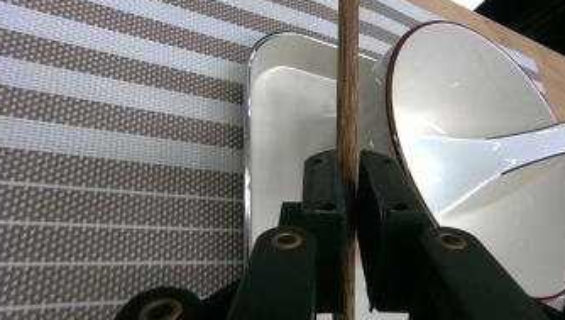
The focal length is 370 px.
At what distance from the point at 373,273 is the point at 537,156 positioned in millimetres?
126

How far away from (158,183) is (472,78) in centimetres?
14.9

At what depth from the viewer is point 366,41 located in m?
0.227

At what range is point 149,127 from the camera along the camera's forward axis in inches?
5.87

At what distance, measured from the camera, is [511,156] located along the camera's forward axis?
159 mm

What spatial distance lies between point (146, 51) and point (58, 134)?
49mm

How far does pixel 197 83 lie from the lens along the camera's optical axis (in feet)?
0.541

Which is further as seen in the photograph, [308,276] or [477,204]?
[477,204]

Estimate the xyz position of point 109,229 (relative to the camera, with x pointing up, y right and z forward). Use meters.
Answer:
(-0.024, -0.059, 0.130)

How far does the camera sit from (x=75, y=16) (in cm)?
15.2

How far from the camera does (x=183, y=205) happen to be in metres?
0.144

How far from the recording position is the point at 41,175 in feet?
0.420

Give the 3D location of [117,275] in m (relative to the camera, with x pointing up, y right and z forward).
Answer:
(-0.039, -0.055, 0.127)

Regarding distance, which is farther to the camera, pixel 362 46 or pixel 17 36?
pixel 362 46

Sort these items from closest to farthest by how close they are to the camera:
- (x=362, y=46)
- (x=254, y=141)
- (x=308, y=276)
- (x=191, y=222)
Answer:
(x=308, y=276) < (x=191, y=222) < (x=254, y=141) < (x=362, y=46)

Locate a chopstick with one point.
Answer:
(345, 70)

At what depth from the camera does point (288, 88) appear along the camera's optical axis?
0.601 ft

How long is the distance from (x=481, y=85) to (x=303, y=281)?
0.156 m
